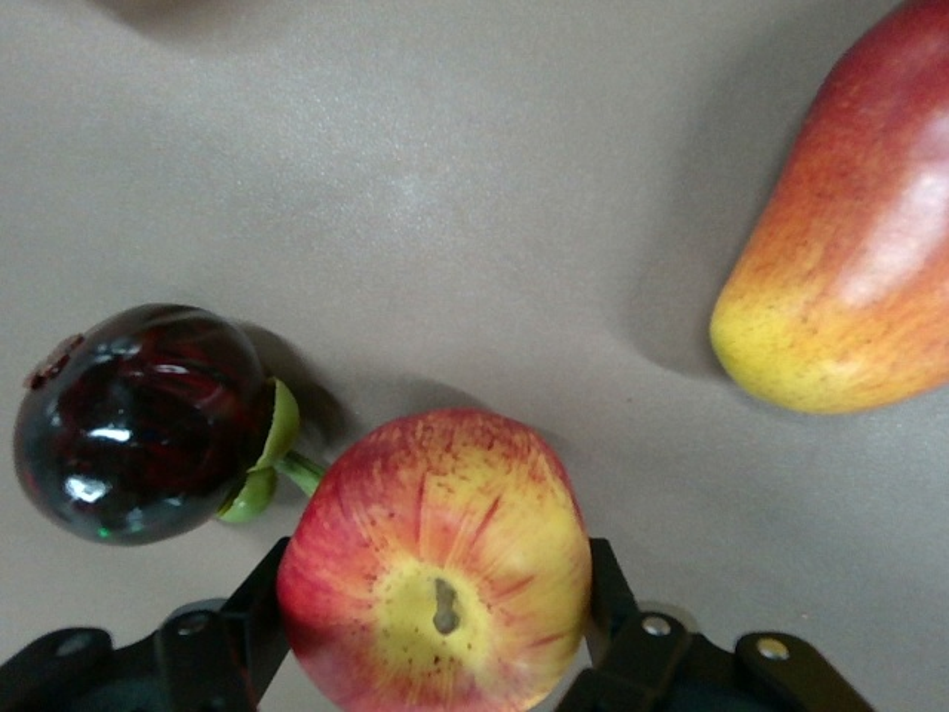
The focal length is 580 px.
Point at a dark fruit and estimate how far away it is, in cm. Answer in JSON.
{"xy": [143, 419], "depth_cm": 12.5}
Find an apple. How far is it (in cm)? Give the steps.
Location: (433, 579)
Endpoints: (282, 559), (589, 559)
Size in the image = 589 − 282 = 307 px
Actual size ≈ 6.4 cm
Distance = focal length × actual size / size in the image = 580 × 6.4 / 307 = 12.1 cm
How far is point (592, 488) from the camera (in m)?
0.18
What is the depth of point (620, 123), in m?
0.16
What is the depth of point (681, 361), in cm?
17.1
